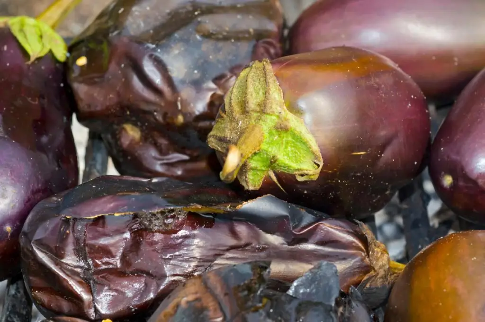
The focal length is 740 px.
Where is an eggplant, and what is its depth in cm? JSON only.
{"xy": [324, 130], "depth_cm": 38.4}
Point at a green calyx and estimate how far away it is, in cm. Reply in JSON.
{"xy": [262, 133], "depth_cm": 37.9}
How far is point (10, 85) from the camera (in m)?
0.435
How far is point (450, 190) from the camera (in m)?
0.424
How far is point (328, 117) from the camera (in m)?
0.384
